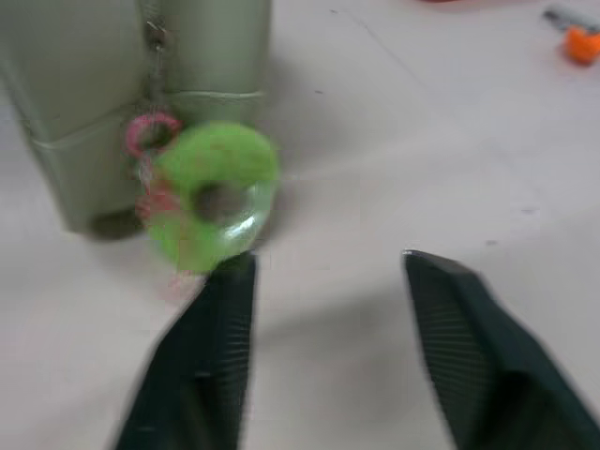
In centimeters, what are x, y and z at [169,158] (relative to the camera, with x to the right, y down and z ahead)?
(-5.4, -2.8, 15.6)

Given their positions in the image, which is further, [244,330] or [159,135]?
[159,135]

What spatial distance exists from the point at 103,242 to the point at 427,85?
26.5 cm

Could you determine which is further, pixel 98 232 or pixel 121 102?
pixel 98 232

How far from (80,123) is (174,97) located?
42 mm

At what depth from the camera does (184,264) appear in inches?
6.23

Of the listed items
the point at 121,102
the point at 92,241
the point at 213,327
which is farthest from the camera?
the point at 92,241

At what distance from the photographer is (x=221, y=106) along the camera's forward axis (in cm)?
17.5

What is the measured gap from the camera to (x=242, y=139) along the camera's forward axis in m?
0.162

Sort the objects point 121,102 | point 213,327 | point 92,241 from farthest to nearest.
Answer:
point 92,241 > point 121,102 > point 213,327

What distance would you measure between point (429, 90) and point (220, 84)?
199 millimetres

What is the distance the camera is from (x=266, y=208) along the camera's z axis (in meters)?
0.168

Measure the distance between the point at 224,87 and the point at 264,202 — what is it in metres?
0.056

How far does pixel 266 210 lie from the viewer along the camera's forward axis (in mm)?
168

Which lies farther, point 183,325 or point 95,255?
point 95,255

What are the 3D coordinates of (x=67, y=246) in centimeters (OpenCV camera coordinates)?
(-11.3, 1.1, 18.0)

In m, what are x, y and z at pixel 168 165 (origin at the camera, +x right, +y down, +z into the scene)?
(-0.054, -0.025, 0.156)

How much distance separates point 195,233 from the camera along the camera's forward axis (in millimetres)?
158

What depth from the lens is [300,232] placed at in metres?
0.192

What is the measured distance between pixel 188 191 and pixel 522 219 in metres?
0.206

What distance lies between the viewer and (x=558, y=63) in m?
0.353

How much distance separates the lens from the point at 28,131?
0.138 meters

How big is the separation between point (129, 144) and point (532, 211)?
0.243m
